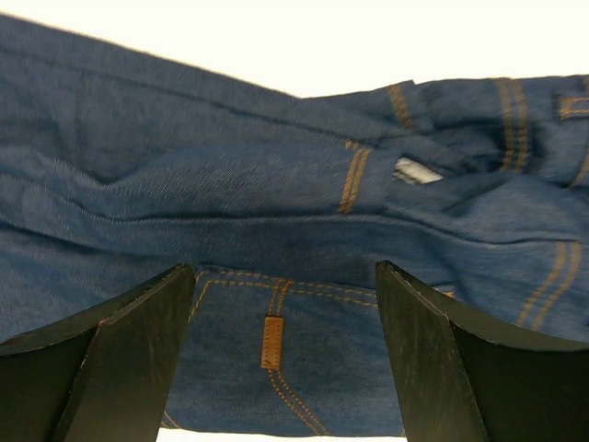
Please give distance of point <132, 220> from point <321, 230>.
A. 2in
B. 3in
B
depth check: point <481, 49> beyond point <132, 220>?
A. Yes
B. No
A
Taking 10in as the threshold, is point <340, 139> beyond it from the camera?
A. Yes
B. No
B
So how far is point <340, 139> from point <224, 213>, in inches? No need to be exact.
3in
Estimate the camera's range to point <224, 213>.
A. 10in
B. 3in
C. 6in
C
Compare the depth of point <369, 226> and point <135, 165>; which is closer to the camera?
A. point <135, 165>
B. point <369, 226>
B
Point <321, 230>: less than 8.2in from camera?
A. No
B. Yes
B
